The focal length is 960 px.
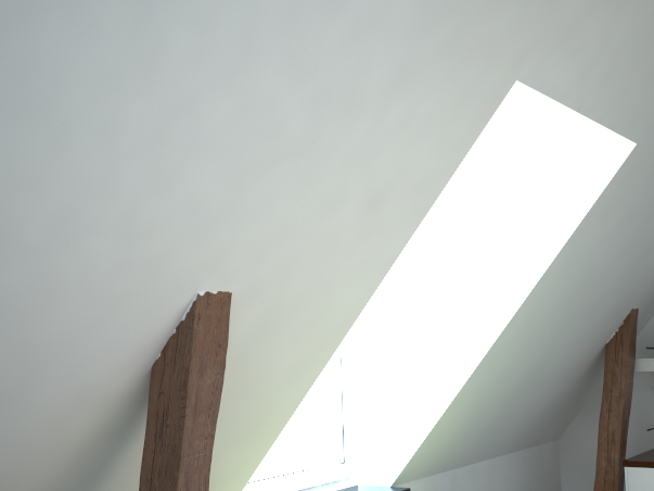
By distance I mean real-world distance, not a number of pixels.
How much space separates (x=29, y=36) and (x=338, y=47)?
35.9 inches

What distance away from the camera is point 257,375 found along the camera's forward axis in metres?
3.33

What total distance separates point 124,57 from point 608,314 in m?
4.58

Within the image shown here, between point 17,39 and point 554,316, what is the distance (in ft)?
13.0

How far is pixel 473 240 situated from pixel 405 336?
632mm

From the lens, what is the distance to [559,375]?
6049 mm

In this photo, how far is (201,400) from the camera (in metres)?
2.82

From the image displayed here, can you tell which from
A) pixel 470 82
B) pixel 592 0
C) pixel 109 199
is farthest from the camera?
pixel 592 0

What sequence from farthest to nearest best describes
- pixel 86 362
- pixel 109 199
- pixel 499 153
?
pixel 499 153
pixel 86 362
pixel 109 199

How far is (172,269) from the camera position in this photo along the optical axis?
262 cm

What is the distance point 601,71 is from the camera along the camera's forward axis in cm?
372

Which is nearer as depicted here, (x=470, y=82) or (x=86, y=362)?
(x=86, y=362)

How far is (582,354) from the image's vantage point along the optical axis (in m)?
6.14

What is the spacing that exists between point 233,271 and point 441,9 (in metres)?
0.97

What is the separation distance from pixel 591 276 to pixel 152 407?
10.3 feet

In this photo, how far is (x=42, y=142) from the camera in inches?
79.9

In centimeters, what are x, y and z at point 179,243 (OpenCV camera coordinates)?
(-39, 0, 257)

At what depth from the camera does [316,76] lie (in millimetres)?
2523

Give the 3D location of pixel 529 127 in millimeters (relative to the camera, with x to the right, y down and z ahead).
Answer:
(860, -499, 4060)

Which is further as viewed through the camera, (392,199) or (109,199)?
(392,199)

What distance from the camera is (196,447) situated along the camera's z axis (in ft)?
9.24

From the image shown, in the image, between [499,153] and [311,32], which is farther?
[499,153]

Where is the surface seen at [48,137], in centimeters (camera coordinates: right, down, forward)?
(-59, -23, 203)
